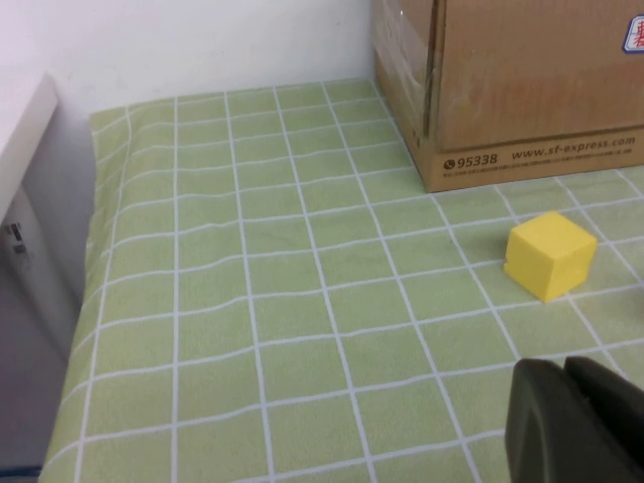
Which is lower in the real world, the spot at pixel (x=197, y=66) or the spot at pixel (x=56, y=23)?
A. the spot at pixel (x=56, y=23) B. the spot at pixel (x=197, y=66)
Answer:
B
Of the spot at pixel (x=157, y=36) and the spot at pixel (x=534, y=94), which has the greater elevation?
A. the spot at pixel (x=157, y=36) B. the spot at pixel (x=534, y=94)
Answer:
B
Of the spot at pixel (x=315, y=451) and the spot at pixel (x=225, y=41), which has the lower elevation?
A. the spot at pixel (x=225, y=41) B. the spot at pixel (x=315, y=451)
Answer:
B
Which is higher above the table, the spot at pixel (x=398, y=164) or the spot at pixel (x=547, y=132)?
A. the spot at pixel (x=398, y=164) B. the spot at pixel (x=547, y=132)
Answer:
B
